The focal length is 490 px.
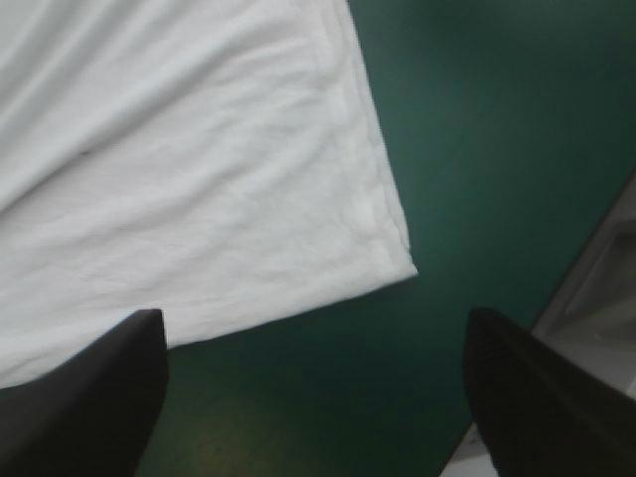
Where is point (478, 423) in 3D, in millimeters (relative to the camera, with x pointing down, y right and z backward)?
(47, 37, -112)

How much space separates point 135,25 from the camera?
0.29 metres

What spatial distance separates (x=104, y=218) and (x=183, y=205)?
45 mm

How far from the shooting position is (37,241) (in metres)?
0.28

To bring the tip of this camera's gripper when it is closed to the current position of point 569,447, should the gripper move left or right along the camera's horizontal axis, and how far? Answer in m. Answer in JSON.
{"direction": "right", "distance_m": 0.037}

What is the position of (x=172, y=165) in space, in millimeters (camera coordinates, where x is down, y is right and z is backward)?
(-28, -81, -281)

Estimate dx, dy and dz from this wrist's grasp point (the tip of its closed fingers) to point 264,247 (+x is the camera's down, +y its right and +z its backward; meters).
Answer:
(-0.012, -0.030, -0.162)

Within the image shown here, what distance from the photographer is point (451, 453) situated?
10.80 inches

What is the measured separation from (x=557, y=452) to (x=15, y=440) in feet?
0.26

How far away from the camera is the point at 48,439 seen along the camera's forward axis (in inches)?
2.76

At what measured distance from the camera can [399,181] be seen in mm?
286

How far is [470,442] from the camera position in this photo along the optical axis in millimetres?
276

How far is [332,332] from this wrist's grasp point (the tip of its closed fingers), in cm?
16.4

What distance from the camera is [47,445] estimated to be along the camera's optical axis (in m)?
0.07

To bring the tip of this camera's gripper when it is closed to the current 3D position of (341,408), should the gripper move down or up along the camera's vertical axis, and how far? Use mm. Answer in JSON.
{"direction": "down", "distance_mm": 78}

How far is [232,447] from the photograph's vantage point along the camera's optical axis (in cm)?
27.7

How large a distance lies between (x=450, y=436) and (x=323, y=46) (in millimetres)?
235

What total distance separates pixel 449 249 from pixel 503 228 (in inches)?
1.31

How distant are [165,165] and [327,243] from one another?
0.10 metres

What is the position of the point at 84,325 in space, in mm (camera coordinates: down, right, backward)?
(63, -129, -279)

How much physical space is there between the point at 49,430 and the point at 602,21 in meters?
0.33

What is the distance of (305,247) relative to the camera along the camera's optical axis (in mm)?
281
